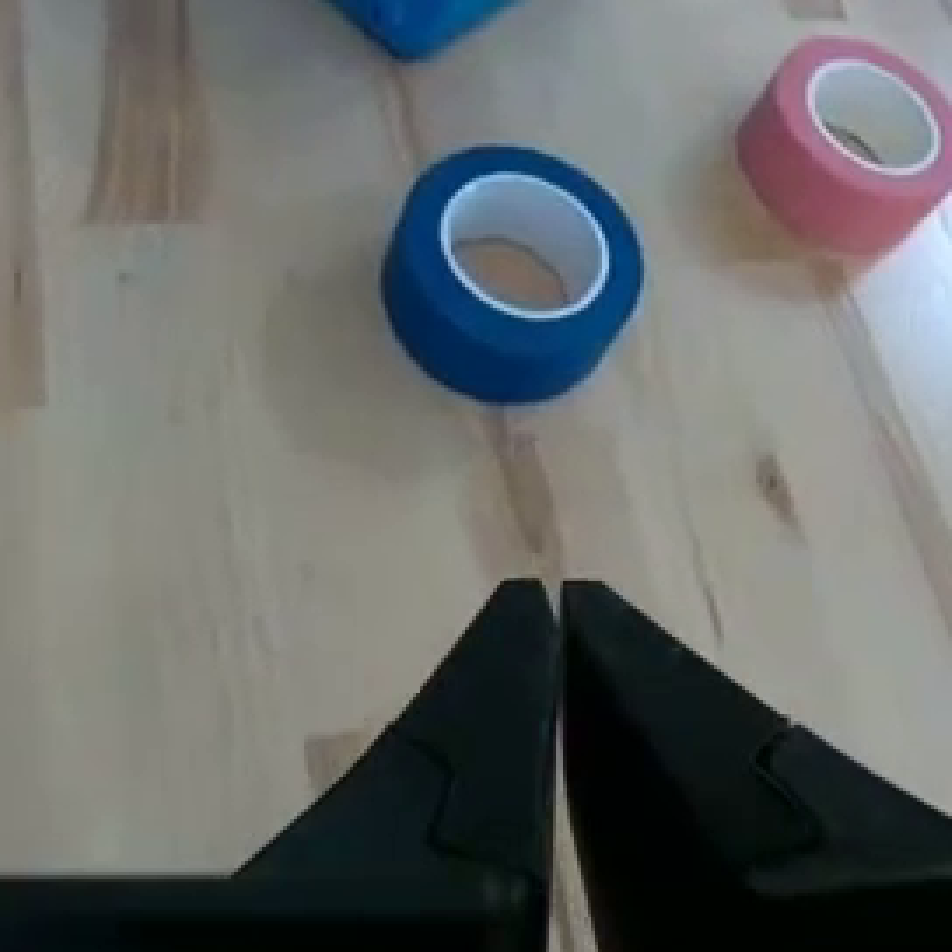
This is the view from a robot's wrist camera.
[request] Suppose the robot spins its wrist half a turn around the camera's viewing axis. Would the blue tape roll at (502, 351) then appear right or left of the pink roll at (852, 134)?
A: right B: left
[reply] A: right
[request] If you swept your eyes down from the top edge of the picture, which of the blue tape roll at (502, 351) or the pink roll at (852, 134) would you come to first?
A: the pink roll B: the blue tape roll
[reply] A: the pink roll
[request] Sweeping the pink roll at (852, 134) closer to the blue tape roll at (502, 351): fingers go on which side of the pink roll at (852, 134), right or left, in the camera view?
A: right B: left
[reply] A: right
